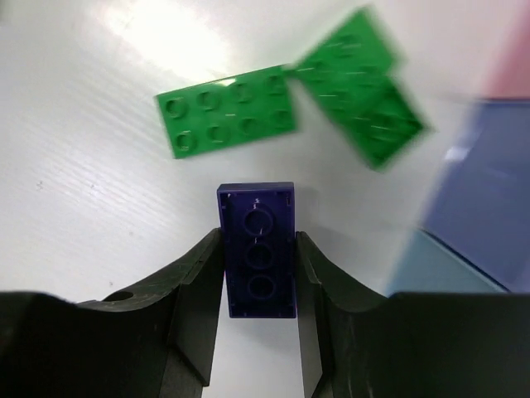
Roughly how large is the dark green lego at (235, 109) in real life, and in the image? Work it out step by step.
Actual size ≈ 6.3 cm
Edge pixels: (165, 127), (289, 97)
Apparent size = √((289 - 165)² + (127 - 97)²) = 128 px
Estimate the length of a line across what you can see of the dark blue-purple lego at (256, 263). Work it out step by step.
Actual size ≈ 6.1 cm
Edge pixels: (255, 183), (258, 317)
Apparent size = √((258 - 255)² + (317 - 183)²) = 134 px
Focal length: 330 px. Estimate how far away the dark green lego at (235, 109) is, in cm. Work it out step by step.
Distance from the camera = focal length · actual size / apparent size = 330 · 6.3 / 128 = 16.2 cm
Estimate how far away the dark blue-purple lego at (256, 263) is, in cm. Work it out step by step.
Distance from the camera = focal length · actual size / apparent size = 330 · 6.1 / 134 = 15.0 cm
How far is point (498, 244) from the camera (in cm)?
12.7
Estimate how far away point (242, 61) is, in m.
0.164
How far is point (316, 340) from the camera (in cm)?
6.9
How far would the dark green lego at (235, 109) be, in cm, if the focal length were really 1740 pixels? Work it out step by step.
Distance from the camera = focal length · actual size / apparent size = 1740 · 6.3 / 128 = 85.6 cm
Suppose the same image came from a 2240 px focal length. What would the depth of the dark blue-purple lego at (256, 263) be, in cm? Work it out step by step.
Distance from the camera = focal length · actual size / apparent size = 2240 · 6.1 / 134 = 102.0 cm
